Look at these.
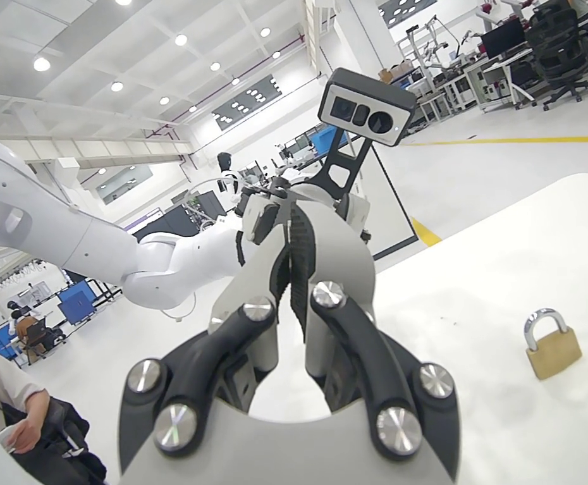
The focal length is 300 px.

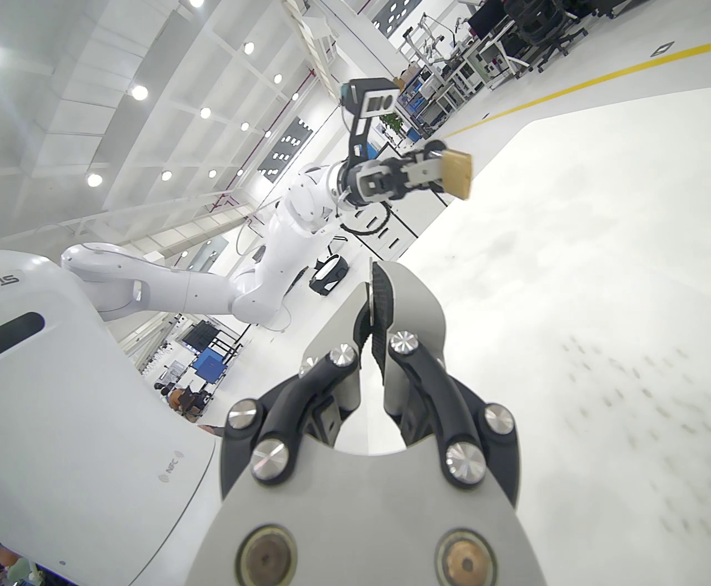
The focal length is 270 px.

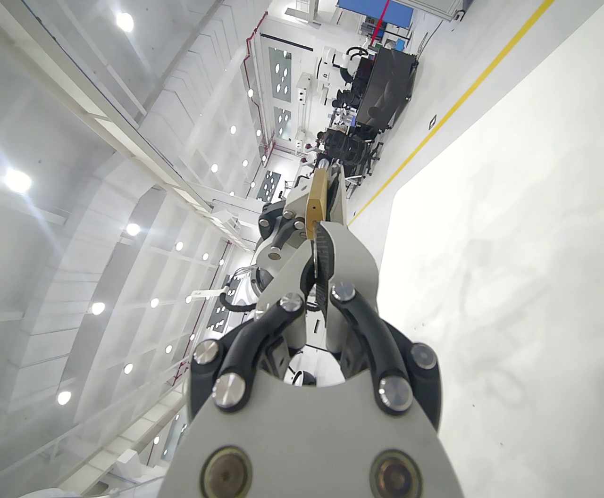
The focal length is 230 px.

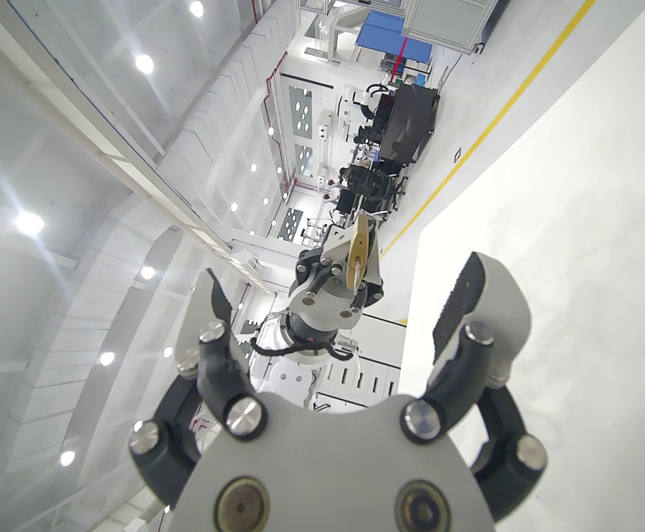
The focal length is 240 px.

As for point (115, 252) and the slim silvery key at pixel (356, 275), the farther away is point (115, 252).
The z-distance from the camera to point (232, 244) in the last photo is 5.59 meters.
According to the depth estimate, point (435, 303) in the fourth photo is 0.55 meters from the camera.
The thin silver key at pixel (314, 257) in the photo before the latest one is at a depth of 0.13 meters.
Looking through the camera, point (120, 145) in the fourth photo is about 2.43 meters away.
